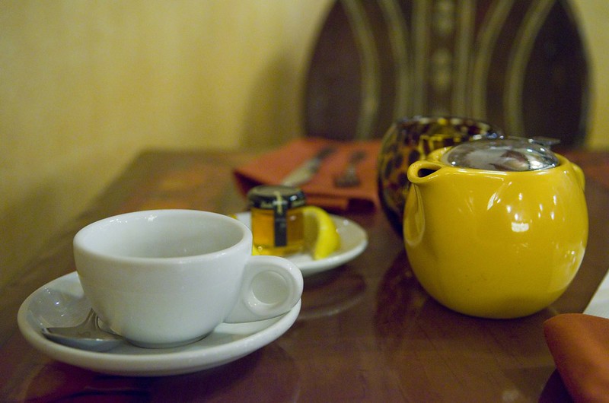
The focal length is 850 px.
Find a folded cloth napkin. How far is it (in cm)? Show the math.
Position in the image: (323, 176)
Edges: (238, 166), (375, 177)
Size in pixels = √((375 - 238)² + (177 - 166)²) = 137 px
True size ≈ 15.0 cm
Depth = focal length × true size / size in pixels = 850 × 15.0 / 137 = 93.1 cm
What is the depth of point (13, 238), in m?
0.842
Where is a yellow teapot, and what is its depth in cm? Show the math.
Position in the image: (495, 226)
Edges: (403, 227), (586, 224)
Size in pixels = √((586 - 403)² + (227 - 224)²) = 183 px
True size ≈ 11.9 cm
Depth = focal length × true size / size in pixels = 850 × 11.9 / 183 = 55.3 cm
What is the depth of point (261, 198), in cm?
69.7
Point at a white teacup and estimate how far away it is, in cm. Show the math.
Position in the image: (179, 276)
Edges: (76, 267), (300, 287)
Size in pixels = √((300 - 76)² + (287 - 267)²) = 225 px
True size ≈ 13.3 cm
Depth = focal length × true size / size in pixels = 850 × 13.3 / 225 = 50.2 cm
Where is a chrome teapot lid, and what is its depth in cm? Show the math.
Position in the image: (501, 155)
Edges: (443, 155), (557, 158)
Size in pixels = √((557 - 443)² + (158 - 155)²) = 114 px
True size ≈ 7.6 cm
Depth = focal length × true size / size in pixels = 850 × 7.6 / 114 = 56.7 cm
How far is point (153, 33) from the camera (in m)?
1.209
